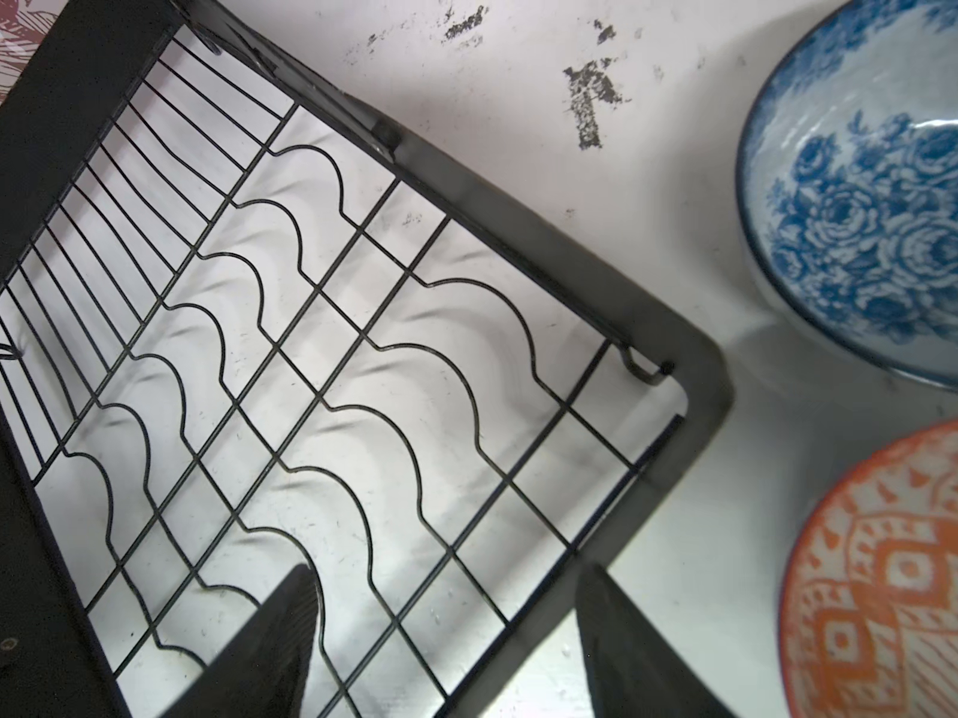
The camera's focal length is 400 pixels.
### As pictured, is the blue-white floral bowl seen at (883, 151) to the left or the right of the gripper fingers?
right

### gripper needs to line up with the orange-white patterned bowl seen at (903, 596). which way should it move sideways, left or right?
right

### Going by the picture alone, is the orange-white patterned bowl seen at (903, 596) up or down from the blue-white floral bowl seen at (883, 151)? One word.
down

